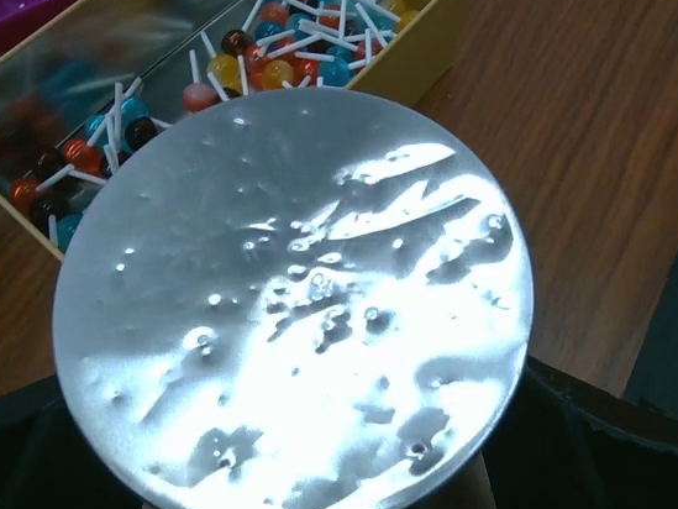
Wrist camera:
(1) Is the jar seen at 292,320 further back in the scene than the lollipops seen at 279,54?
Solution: No
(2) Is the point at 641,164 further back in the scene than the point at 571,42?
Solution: No
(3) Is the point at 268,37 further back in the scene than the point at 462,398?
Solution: Yes
